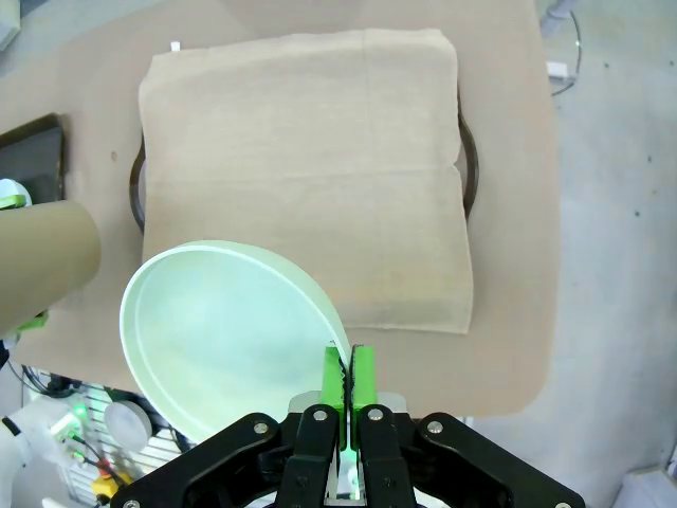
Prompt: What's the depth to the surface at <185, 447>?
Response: The camera is 26 inches from the surface at <185, 447>.

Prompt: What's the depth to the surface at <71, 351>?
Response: The camera is 21 inches from the surface at <71, 351>.

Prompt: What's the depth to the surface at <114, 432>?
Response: The camera is 25 inches from the surface at <114, 432>.

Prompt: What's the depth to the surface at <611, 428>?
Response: The camera is 52 inches from the surface at <611, 428>.

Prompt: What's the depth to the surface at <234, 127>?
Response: The camera is 17 inches from the surface at <234, 127>.

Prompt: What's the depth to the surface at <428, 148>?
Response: The camera is 16 inches from the surface at <428, 148>.

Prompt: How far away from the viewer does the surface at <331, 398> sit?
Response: 5 inches.

